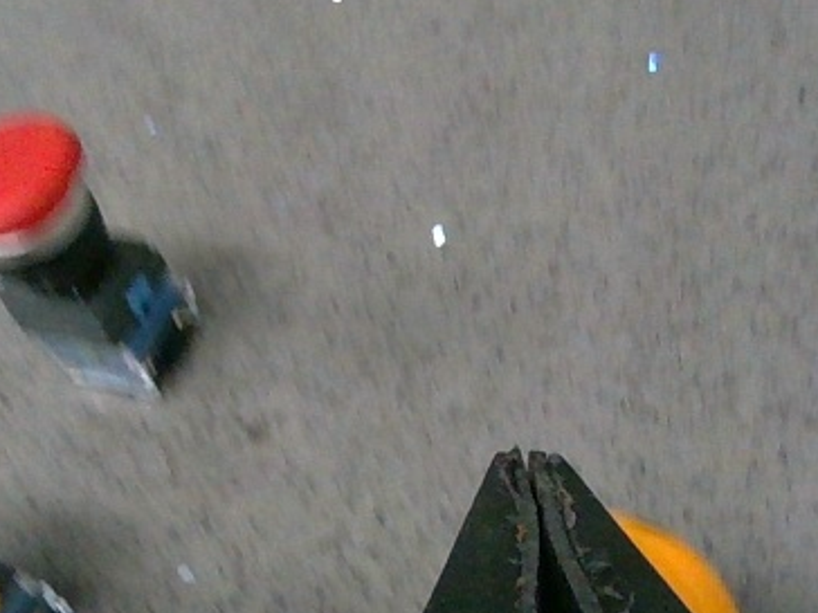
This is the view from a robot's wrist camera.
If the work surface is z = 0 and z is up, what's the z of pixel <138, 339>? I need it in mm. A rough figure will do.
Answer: 21
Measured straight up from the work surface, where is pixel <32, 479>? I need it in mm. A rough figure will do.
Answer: 0
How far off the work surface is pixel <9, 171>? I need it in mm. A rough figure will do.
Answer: 76
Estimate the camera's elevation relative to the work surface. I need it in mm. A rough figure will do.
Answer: 204
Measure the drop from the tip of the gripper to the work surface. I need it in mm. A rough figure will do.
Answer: 111
